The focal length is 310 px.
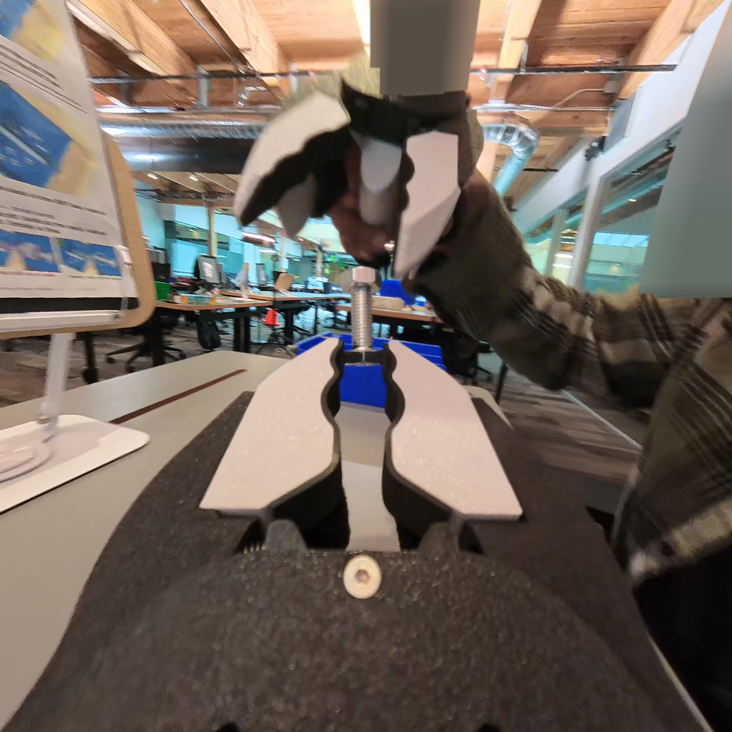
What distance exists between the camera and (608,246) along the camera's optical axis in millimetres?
3387

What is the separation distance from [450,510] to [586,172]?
5085 millimetres

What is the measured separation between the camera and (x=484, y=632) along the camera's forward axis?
0.044 m

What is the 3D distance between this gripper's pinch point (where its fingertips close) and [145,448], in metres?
0.372

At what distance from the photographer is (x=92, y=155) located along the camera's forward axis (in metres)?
0.350

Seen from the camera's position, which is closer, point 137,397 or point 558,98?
point 137,397

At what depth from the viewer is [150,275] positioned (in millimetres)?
415

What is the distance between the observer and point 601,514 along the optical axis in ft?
1.398

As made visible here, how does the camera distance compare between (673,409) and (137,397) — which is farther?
(137,397)

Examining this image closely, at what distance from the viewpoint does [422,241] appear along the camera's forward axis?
0.441ft

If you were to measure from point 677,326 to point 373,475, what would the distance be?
34.9cm

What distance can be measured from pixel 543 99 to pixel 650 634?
465.5 cm

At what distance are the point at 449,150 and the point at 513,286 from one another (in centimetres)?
17.8

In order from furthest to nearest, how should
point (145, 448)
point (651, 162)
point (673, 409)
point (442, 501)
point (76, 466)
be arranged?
1. point (651, 162)
2. point (145, 448)
3. point (76, 466)
4. point (673, 409)
5. point (442, 501)

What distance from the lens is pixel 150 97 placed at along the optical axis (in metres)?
4.121

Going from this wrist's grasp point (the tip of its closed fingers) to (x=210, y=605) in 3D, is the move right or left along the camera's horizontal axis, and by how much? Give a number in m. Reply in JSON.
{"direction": "left", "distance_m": 0.022}

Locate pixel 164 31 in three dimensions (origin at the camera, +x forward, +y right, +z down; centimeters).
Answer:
(336.8, -221.0, -366.9)

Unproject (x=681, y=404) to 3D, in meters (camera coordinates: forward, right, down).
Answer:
(0.273, 0.281, 0.034)

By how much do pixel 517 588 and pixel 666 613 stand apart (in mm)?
344

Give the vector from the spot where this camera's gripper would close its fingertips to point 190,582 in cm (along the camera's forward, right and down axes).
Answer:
(-9.5, -2.7, 4.4)

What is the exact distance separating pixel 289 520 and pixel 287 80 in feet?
16.306

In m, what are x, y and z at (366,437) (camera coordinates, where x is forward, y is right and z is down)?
(0.465, 0.001, 0.109)

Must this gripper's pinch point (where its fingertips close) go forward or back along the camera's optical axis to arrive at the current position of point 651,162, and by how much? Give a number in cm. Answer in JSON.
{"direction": "forward", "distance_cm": 277.6}

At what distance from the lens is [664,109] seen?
251.0 centimetres

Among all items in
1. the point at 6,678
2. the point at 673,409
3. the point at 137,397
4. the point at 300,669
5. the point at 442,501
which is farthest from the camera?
the point at 137,397

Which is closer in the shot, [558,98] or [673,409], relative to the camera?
[673,409]

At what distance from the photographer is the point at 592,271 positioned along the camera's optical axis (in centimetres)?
358.3
